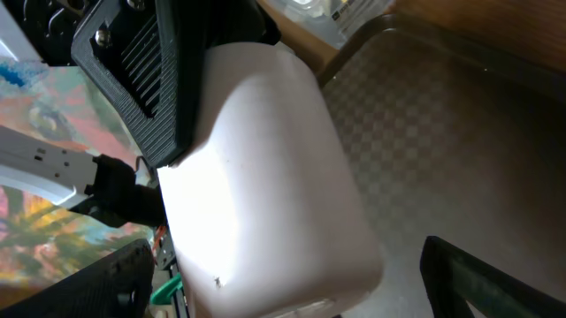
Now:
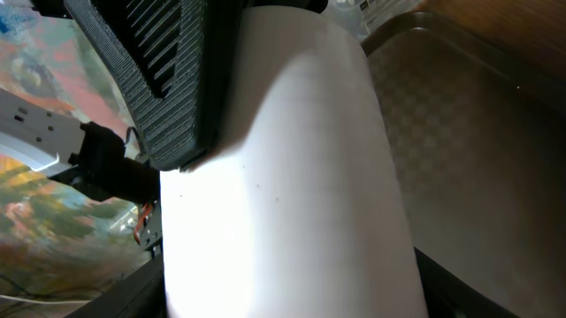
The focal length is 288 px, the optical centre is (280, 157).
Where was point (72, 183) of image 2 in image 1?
[89, 212]
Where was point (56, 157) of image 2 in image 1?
[73, 190]
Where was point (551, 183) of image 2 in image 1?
[525, 153]
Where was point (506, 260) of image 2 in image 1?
[493, 231]
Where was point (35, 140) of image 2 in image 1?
[54, 176]
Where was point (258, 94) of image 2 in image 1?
moved
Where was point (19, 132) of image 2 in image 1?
[39, 170]
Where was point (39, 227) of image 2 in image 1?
[65, 266]
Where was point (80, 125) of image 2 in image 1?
[93, 159]
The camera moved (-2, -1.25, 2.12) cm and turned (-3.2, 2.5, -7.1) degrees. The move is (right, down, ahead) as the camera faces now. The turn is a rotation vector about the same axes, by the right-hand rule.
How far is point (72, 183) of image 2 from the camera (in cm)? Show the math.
Match in image 1: (89, 212)
Lens distortion: small
Corrected for the turn = (89, 212) rotated by (3.2, -2.5, 7.1) degrees = (67, 172)
Parallax in y = 172 - 183 = -11 px
Pixels from centre = 172 - 157 = 15 px
Depth = (focal length * move down - pixels from centre * move ahead) / parallax = (288 * (-1.25) - 15 * 2.12) / (-11) = (-360 - 31.8) / (-11) = -391.8 / (-11) = 35.6 cm
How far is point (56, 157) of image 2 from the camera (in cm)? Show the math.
Match in image 1: (73, 190)
Lens distortion: small
Corrected for the turn = (73, 190) rotated by (3.2, -2.5, 7.1) degrees = (52, 147)
Parallax in y = 147 - 157 = -10 px
Pixels from centre = 147 - 157 = -10 px
Depth = (focal length * move down - pixels from centre * move ahead) / parallax = (288 * (-1.25) - (-10) * 2.12) / (-10) = (-360 - (-21.2)) / (-10) = -338.8 / (-10) = 33.9 cm
